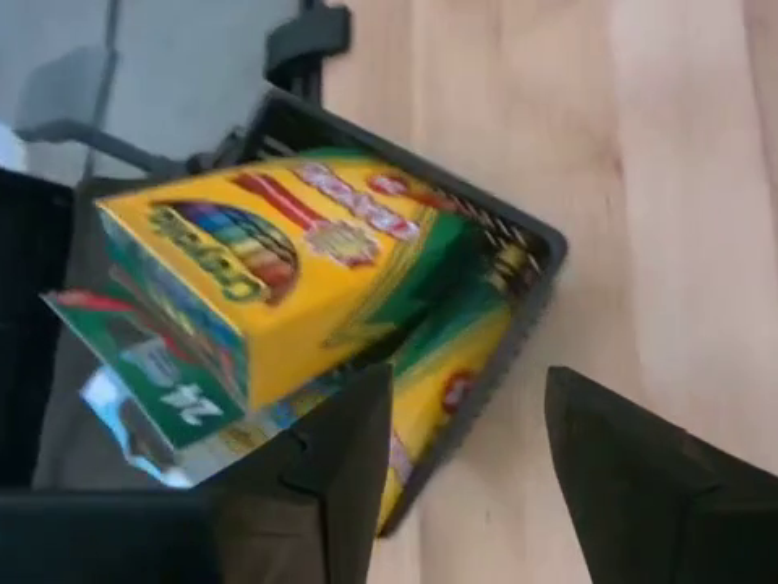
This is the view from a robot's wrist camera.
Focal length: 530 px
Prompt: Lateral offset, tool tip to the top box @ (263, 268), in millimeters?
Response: 55 millimeters left

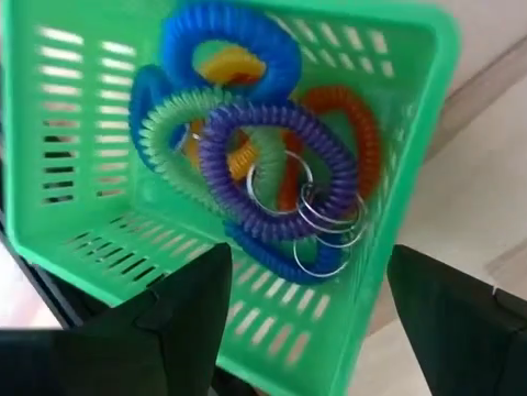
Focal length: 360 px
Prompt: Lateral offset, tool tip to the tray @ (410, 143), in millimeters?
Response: 19 millimeters right

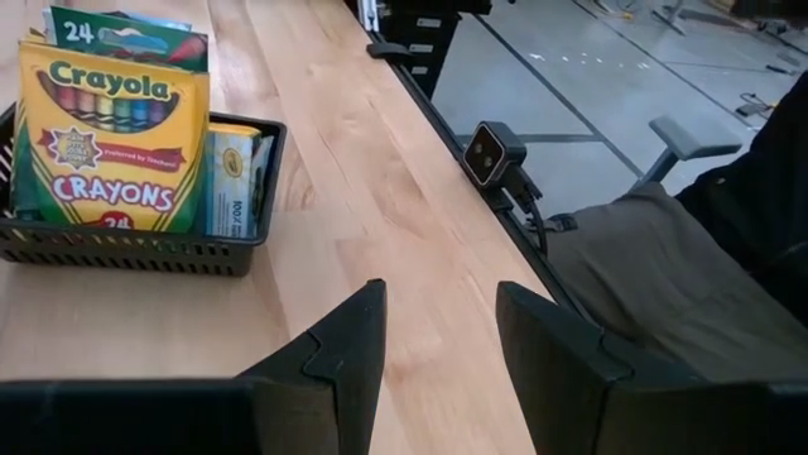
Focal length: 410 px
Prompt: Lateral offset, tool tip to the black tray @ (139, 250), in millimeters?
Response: 159 millimeters left

